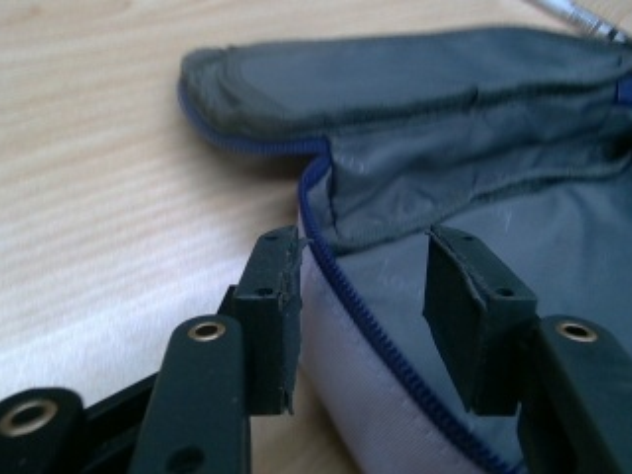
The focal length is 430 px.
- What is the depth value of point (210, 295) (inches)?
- 5.7 in.
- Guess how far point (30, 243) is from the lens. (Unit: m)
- 0.142 m.
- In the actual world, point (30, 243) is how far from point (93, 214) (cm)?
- 2.1 cm.
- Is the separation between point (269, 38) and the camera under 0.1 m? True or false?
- False.
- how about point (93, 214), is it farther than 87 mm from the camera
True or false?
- True.
